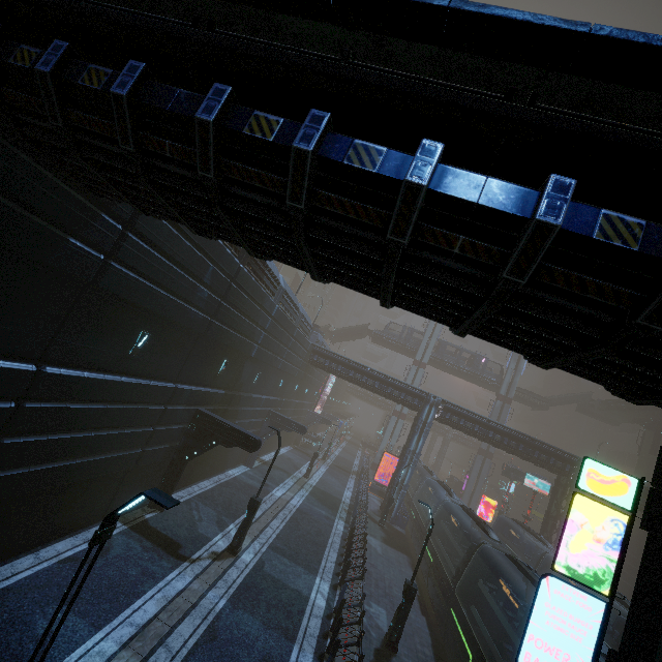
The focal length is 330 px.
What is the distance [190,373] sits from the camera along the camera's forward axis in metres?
15.1

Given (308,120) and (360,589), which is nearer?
(308,120)

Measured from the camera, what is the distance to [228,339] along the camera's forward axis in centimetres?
1664

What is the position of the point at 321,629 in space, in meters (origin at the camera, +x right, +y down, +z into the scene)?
(-0.38, 11.50, 12.76)

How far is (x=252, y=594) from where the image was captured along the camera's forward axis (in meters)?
13.0

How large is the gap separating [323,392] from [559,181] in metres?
51.3

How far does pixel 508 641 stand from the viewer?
46.3 feet

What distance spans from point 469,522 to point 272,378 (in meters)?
17.3

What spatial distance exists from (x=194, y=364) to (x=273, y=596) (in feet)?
33.2

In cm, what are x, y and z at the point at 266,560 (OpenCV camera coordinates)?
(-305, 1082, 1562)

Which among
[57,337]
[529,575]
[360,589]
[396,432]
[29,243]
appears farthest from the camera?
[396,432]

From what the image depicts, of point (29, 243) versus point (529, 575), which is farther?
point (529, 575)

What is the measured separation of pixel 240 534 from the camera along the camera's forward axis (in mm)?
14945

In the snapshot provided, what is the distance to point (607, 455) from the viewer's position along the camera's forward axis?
6700cm

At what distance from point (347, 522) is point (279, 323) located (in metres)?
16.0

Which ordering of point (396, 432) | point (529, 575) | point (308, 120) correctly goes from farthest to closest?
point (396, 432) > point (529, 575) > point (308, 120)

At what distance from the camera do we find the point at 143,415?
12.7 m

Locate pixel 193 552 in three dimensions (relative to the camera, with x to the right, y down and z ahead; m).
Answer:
(-5.72, 9.26, 13.81)

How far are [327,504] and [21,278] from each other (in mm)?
25964

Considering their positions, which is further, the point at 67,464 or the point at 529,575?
the point at 529,575

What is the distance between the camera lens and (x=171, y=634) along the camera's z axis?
386 inches

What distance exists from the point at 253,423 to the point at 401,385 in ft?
47.3

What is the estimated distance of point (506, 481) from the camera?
230 ft
